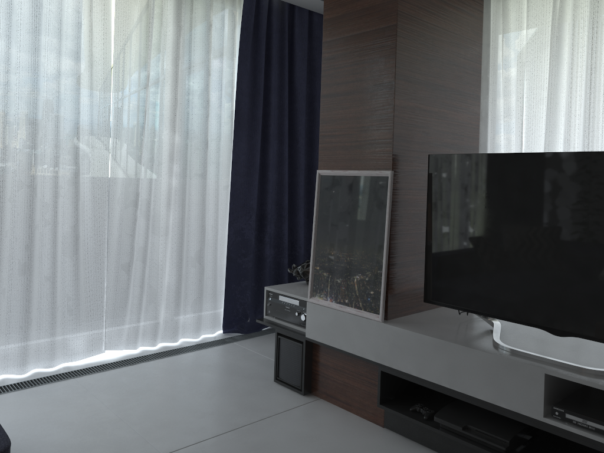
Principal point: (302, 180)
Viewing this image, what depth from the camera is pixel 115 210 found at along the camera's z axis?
10.8 feet

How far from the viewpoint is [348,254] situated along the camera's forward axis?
2596mm

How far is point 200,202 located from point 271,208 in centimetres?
63

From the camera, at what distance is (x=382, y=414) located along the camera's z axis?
8.03 ft

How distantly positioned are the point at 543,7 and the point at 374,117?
1751 millimetres

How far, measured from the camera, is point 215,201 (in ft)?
12.4

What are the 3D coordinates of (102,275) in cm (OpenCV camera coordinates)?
(-124, 59, 322)

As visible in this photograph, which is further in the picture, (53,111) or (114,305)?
(114,305)

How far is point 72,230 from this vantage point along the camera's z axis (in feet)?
10.1

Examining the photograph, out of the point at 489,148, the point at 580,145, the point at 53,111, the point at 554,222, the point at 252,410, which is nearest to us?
the point at 554,222

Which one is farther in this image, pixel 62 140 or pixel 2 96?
pixel 62 140

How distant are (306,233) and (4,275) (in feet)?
7.49

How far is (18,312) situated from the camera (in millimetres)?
2909

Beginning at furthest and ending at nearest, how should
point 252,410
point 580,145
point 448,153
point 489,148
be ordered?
point 489,148 > point 580,145 > point 448,153 > point 252,410

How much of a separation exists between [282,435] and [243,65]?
8.36ft

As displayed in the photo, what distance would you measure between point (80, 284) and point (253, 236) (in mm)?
1292

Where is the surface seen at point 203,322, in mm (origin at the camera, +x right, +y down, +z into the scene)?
(-708, 1030, 3754)

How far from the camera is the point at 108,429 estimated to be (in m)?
2.34

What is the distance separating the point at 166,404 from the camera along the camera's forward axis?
2.62m

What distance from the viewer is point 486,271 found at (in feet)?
7.36

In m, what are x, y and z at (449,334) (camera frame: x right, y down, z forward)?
(0.63, 0.67, 2.24)

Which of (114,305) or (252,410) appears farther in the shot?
(114,305)

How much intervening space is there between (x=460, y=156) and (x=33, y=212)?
2308mm
